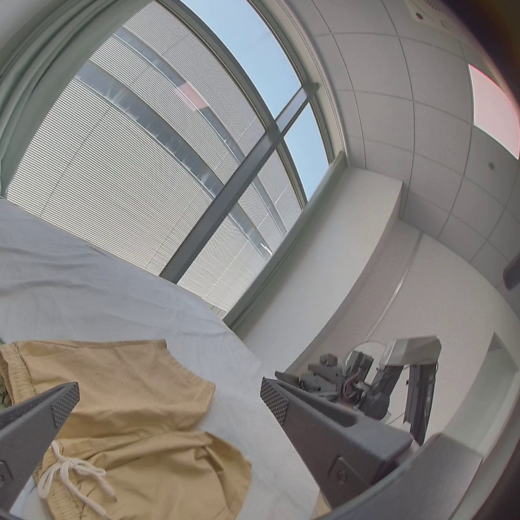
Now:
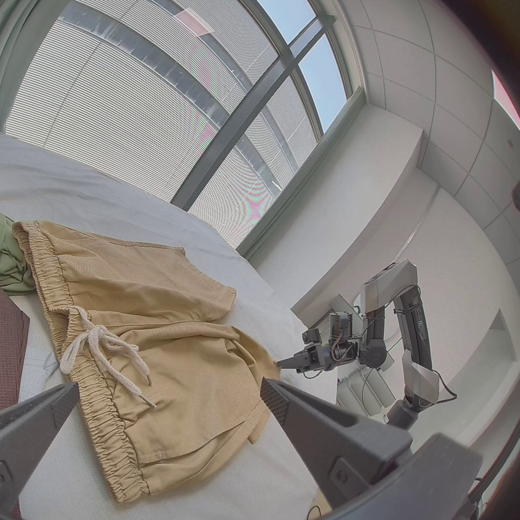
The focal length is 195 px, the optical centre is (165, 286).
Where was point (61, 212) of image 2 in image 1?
[44, 310]
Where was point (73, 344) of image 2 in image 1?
[48, 473]
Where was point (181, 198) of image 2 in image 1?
[171, 269]
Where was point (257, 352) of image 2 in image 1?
[230, 453]
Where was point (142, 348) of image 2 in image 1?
[110, 469]
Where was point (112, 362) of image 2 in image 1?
[81, 487]
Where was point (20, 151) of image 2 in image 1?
[17, 224]
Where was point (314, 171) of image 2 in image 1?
[300, 237]
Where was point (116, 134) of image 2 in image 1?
[111, 208]
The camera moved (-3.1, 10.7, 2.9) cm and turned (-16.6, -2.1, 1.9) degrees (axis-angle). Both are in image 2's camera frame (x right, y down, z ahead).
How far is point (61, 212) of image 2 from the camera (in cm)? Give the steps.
Same point in image 1: (44, 310)
Lens distortion: too large to triangulate
Depth by eye ≈ 37.1 cm
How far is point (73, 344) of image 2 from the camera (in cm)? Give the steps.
Same point in image 1: (48, 473)
Lens distortion: too large to triangulate
Depth by eye ≈ 16.7 cm
